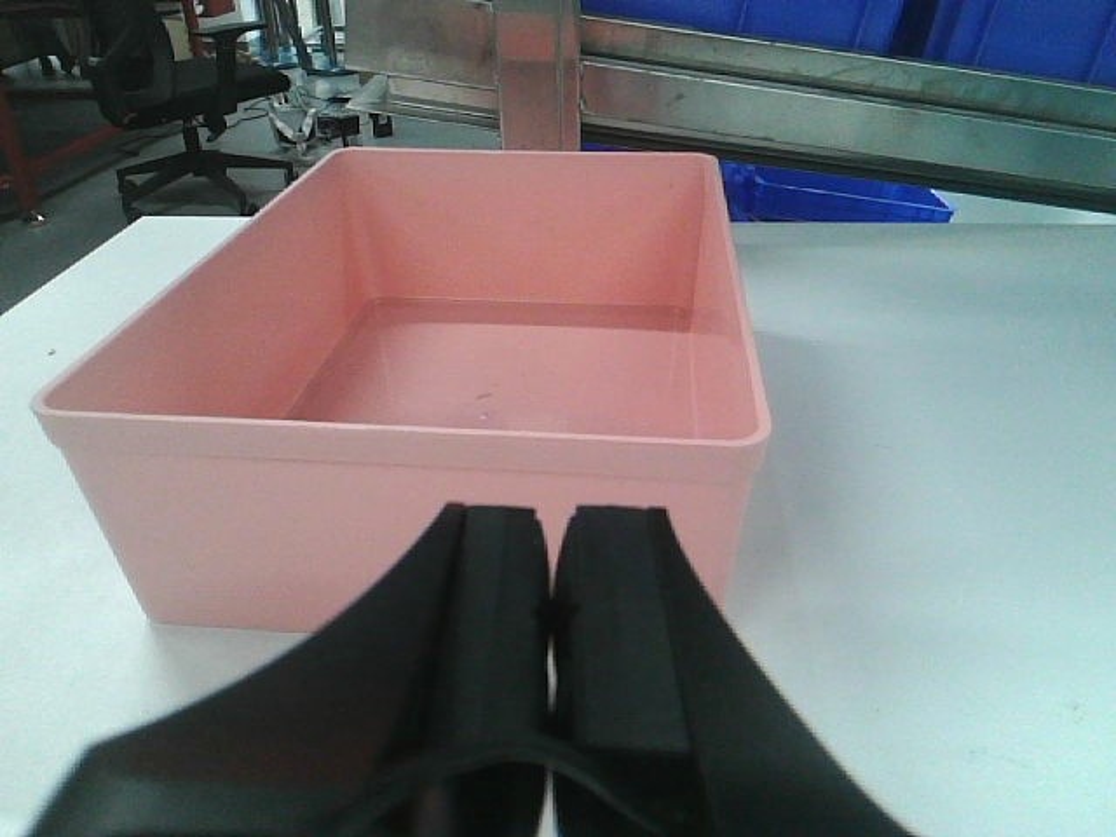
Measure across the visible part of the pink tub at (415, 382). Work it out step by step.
True size ≈ 22.7 cm
Endpoints: (37, 413), (755, 355)
Size in pixels = √((755 - 37)² + (413 - 355)²) = 720 px
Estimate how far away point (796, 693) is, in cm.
29.5
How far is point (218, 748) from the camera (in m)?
0.061
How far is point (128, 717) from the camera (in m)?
0.294
